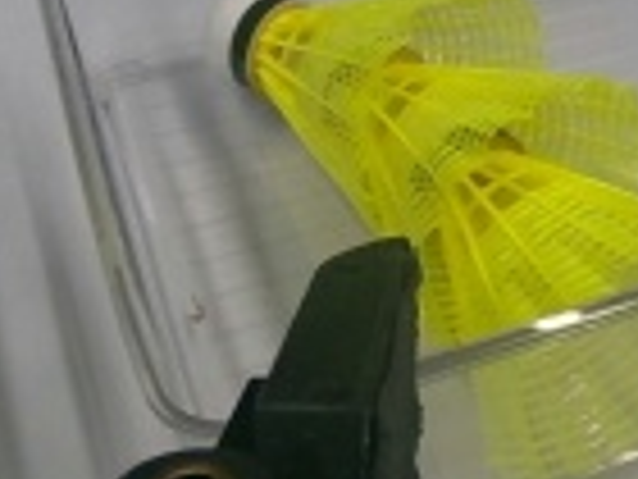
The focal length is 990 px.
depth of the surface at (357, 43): 216 millimetres
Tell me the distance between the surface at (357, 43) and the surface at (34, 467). 110 millimetres
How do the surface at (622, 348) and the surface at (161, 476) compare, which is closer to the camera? The surface at (161, 476)
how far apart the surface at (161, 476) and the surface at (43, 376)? 161 millimetres
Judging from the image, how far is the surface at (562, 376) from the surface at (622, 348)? 10 millimetres
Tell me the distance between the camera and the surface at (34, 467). 211 millimetres
